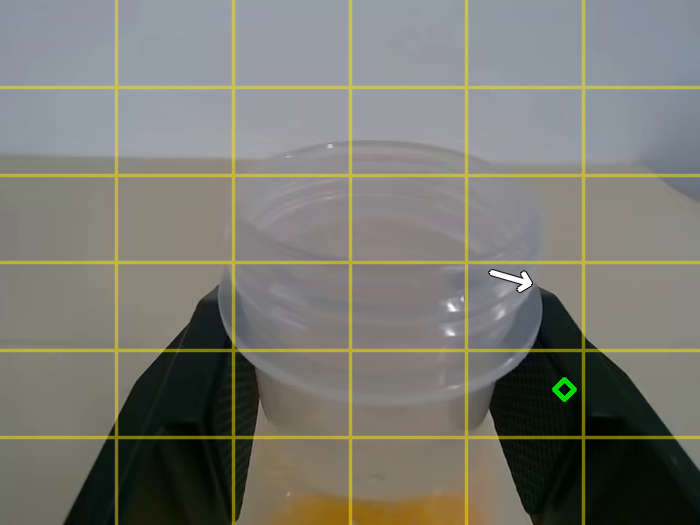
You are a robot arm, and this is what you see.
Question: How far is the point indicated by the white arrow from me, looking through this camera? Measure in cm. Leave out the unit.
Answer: 7.4

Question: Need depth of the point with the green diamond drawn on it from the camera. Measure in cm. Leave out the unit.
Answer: 6.1

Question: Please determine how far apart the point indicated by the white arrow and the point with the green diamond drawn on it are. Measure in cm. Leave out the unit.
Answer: 1.9

